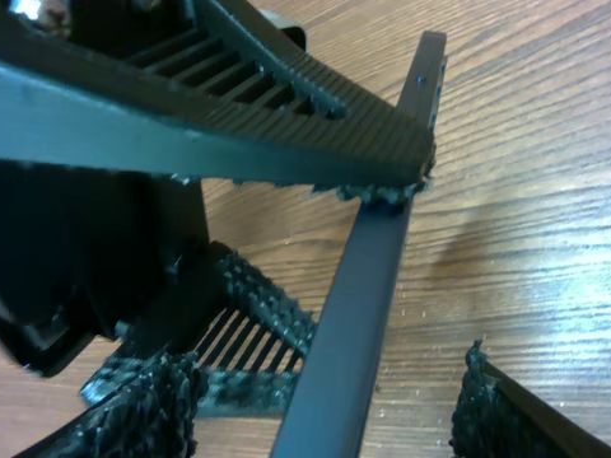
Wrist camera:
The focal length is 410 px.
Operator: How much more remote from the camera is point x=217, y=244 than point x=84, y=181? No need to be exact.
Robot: about 6 cm
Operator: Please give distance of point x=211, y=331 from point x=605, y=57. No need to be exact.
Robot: about 26 cm
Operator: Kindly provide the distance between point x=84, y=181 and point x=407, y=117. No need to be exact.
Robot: about 8 cm
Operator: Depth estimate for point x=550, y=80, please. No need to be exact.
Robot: about 24 cm
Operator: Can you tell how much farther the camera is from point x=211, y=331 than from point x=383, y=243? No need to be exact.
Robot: about 7 cm
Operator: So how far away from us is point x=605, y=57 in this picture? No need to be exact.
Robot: about 23 cm
